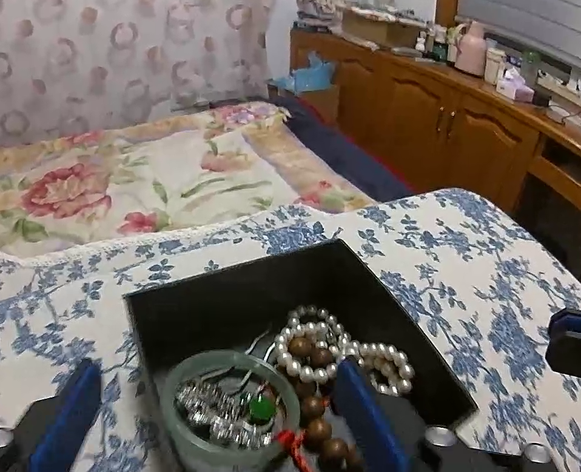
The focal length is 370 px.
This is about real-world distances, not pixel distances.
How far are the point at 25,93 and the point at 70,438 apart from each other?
6.420 ft

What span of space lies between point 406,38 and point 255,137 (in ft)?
3.284

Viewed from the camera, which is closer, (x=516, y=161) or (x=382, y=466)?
(x=382, y=466)

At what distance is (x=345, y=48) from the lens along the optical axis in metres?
1.705

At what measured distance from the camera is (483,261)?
12.47 inches

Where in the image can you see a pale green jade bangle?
(185, 435)

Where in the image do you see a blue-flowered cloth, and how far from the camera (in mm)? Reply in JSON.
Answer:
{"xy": [464, 277], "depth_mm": 296}

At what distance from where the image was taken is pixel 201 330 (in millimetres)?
201

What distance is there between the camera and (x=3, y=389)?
16.4cm

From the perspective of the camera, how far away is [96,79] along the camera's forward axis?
1.588 metres

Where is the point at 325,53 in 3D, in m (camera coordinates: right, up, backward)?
(0.222, 0.976, -1.839)

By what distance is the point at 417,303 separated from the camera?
10.48 inches

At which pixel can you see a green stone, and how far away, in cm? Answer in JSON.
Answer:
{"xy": [260, 408], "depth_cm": 17.4}

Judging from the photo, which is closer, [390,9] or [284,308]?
[284,308]

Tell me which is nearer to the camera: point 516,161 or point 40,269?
point 40,269

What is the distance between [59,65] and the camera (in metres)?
1.435

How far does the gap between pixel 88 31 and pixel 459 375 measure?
6.388ft

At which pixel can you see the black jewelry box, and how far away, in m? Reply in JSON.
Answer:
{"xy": [239, 271], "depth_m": 0.195}

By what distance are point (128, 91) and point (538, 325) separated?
197.2cm

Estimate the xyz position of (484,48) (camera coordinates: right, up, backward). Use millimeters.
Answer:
(877, 807, -1315)

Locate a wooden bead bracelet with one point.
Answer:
[320,423]

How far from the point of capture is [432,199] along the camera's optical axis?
391 millimetres
